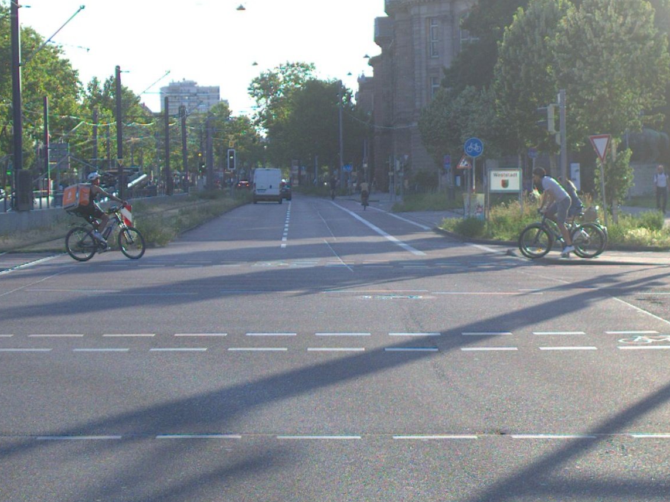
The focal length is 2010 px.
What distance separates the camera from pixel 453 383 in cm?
1534

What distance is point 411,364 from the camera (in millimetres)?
16893

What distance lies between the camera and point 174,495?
9.89m

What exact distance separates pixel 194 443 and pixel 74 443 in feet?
2.30

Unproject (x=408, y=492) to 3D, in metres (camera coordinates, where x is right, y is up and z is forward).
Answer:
(0.37, -1.20, 10.07)

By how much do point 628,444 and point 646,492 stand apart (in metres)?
1.89

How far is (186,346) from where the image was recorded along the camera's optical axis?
61.5 ft

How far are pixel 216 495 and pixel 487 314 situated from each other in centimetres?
1343

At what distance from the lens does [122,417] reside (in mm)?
12999

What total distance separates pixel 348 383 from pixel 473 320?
7034 mm

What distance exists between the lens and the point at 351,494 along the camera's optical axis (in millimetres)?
9896

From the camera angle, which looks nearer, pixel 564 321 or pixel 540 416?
pixel 540 416

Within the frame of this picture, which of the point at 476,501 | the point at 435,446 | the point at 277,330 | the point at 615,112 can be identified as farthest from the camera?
the point at 615,112

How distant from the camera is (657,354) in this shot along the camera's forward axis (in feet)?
58.7

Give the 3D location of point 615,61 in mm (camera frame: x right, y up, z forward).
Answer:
(7744, 5194, 55281)

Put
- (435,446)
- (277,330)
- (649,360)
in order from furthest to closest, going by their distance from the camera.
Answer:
(277,330) → (649,360) → (435,446)

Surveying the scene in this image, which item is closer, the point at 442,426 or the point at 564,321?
the point at 442,426

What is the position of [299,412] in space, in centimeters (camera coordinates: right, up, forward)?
(-24, -109, 1364)

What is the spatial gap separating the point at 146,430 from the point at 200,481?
217 cm

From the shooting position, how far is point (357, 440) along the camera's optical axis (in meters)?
11.9

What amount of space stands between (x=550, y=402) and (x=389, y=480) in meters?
3.77

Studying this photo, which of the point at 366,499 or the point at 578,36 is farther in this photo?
the point at 578,36

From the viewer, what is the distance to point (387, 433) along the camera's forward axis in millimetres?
12332
